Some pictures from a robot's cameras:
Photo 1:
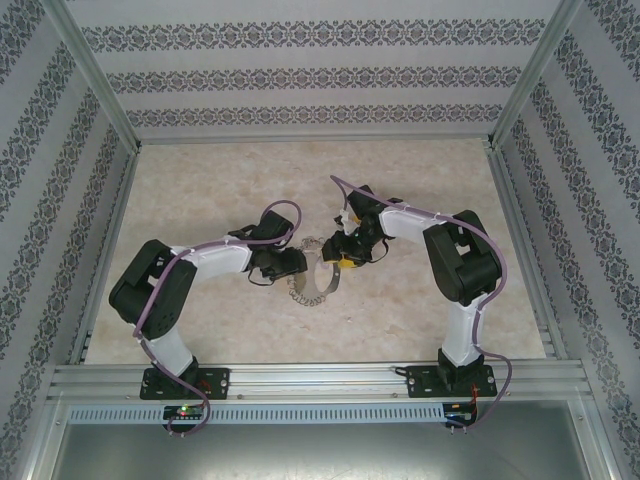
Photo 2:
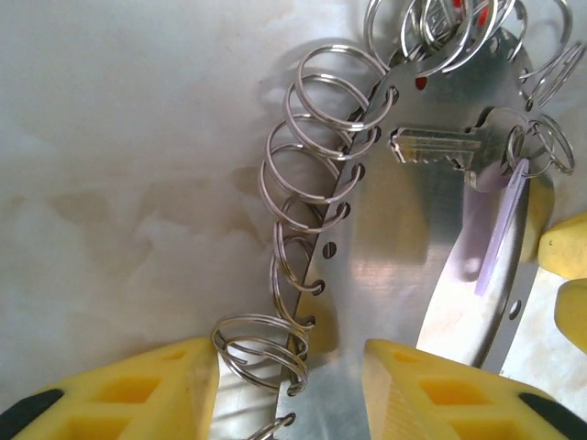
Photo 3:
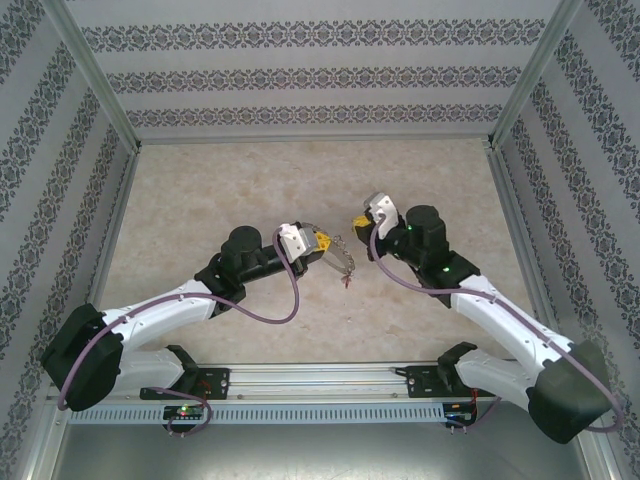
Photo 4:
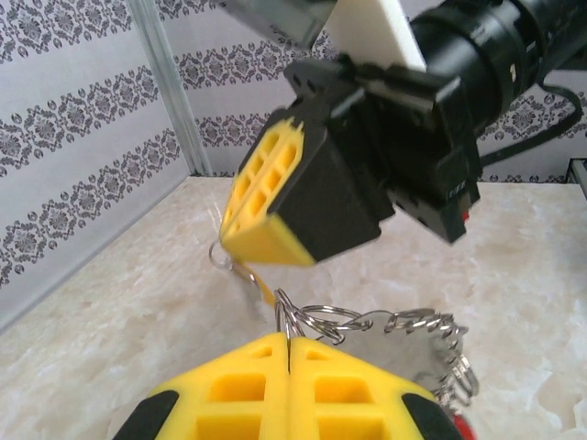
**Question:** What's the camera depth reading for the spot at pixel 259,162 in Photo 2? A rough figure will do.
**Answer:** 0.08 m

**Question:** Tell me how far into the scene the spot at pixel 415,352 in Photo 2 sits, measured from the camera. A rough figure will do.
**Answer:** 0.08 m

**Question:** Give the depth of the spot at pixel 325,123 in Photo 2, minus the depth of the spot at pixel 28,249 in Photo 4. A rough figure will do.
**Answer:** -0.47 m

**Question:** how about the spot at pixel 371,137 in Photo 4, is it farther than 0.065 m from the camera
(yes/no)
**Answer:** yes

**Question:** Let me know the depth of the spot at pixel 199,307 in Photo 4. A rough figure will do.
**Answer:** 0.45 m

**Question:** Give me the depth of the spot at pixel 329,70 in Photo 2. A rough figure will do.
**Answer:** 0.09 m

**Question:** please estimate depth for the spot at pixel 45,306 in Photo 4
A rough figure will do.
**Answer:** 0.52 m

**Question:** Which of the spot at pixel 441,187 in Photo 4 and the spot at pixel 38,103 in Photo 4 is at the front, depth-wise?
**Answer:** the spot at pixel 441,187 in Photo 4

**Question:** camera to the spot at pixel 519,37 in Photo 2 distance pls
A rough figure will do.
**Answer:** 0.11 m

